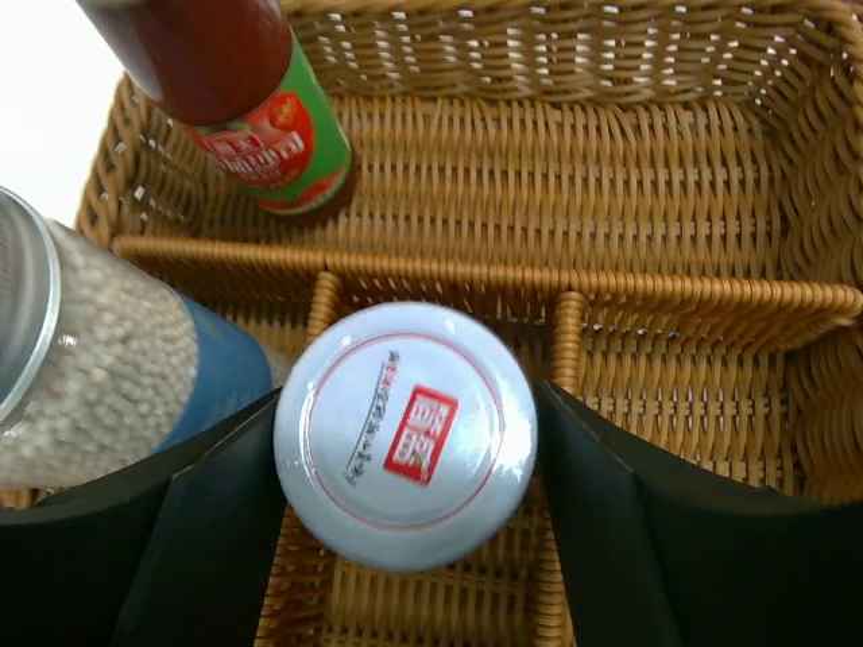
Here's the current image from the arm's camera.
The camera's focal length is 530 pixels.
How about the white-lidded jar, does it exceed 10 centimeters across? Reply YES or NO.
NO

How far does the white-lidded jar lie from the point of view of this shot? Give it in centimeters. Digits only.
11.2

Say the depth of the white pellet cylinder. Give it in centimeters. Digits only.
10.6

